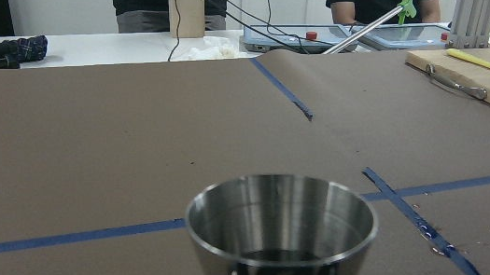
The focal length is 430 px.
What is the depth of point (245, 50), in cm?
114.2
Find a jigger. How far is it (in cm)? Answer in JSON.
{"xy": [281, 241], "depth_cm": 13.8}
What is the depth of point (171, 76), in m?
0.596
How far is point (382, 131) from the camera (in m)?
0.449
